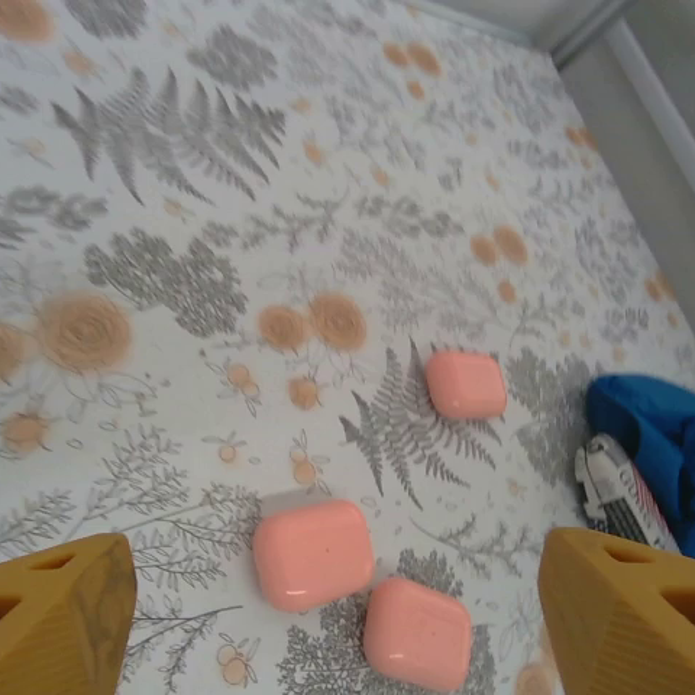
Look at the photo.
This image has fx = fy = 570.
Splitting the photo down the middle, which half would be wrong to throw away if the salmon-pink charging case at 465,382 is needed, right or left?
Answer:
right
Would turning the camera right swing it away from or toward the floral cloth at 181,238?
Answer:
away from
